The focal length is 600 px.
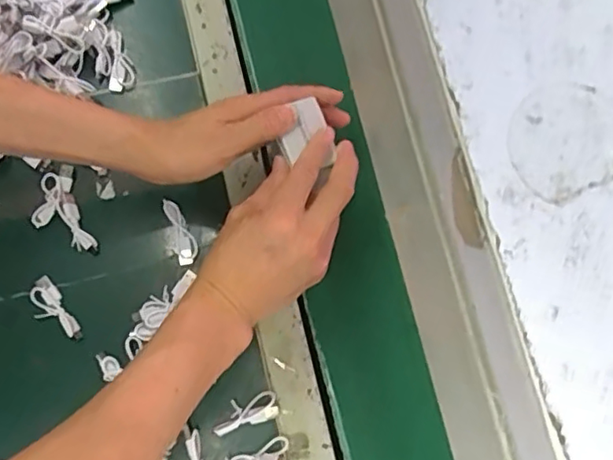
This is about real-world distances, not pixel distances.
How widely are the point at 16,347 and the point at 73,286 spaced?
0.071 m

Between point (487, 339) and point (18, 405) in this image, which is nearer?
point (487, 339)

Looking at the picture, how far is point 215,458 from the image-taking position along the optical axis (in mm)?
520

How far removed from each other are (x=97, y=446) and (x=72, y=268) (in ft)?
0.808

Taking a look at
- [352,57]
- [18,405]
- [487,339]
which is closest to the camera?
[487,339]

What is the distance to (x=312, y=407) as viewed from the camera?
21.01 inches

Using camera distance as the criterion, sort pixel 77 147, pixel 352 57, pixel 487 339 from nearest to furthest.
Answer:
1. pixel 487 339
2. pixel 352 57
3. pixel 77 147

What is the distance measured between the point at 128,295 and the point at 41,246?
9.4 cm

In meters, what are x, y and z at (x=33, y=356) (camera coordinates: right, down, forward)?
(-0.240, 0.111, 0.527)

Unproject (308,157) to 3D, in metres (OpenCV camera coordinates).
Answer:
(0.001, -0.058, 0.482)

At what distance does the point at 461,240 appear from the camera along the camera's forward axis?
12.0 centimetres

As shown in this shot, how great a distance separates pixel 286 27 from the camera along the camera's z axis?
0.828 m

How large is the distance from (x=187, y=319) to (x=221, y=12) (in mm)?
344

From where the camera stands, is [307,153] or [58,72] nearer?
[307,153]

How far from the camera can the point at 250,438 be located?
0.522m

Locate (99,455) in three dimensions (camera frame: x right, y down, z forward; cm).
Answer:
(-11.5, 12.6, 33.4)

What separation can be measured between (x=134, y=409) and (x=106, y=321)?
0.618ft

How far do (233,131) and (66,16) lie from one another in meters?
0.221

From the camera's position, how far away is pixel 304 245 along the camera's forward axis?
43.4 centimetres

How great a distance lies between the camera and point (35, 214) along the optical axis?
0.552m

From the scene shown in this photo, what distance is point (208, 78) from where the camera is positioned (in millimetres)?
605

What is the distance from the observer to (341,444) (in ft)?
1.777

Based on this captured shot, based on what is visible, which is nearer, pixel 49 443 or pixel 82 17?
pixel 49 443
